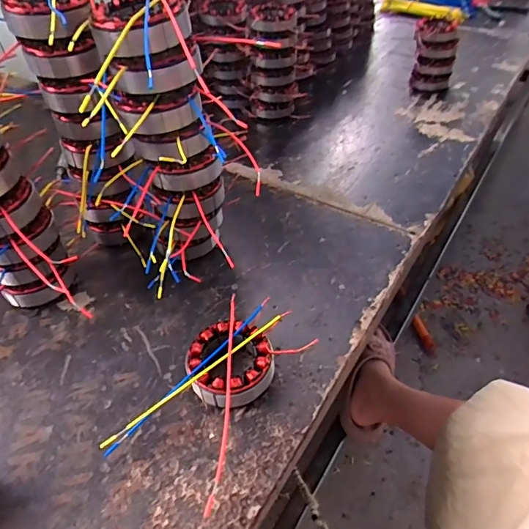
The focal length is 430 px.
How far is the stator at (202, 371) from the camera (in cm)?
42.5
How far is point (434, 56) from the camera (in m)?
0.884
